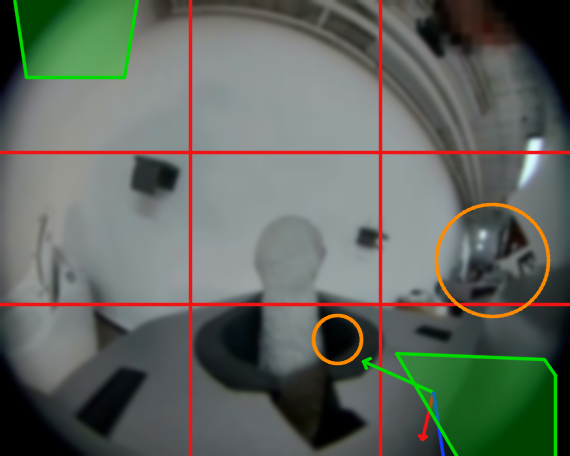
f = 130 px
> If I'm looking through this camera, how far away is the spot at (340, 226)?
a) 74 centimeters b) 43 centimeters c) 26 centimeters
a
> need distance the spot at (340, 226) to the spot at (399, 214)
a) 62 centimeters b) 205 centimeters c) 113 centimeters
a
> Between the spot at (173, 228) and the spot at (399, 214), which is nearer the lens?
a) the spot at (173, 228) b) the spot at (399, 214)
a
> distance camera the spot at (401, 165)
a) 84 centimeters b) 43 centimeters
a
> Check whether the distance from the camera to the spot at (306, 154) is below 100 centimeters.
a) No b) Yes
b
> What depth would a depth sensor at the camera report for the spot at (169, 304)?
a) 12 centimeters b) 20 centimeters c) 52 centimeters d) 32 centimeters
c
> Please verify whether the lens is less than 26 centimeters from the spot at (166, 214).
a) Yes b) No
b
